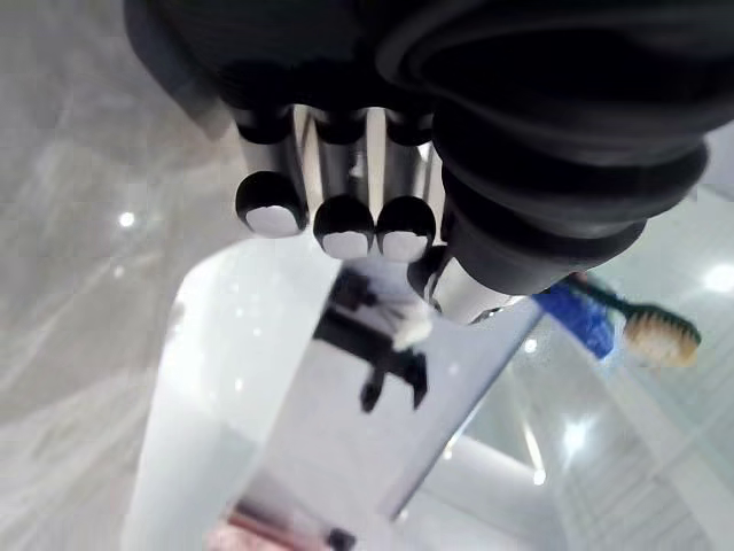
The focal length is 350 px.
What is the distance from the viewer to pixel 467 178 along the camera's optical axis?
0.062 metres

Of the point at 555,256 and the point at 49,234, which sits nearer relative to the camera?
the point at 555,256

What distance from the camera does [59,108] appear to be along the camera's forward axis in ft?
0.373

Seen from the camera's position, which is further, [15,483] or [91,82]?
[15,483]

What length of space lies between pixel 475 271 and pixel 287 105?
0.219 feet

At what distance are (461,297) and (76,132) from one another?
149 millimetres

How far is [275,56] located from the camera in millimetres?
74

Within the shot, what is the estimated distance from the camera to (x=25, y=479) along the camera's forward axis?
0.166 meters

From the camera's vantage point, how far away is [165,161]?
15.1 centimetres

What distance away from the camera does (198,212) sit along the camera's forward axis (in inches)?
7.09

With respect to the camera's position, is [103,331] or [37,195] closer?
[37,195]

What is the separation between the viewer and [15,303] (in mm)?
105

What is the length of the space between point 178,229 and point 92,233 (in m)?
0.056

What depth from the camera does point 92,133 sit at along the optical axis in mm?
127

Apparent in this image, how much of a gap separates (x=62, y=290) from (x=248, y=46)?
0.456ft

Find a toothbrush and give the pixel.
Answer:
(660, 334)

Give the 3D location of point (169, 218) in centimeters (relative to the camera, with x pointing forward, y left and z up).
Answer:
(18.8, 11.2, 3.7)

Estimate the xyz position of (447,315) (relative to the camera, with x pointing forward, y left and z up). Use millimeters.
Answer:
(137, -29, -11)
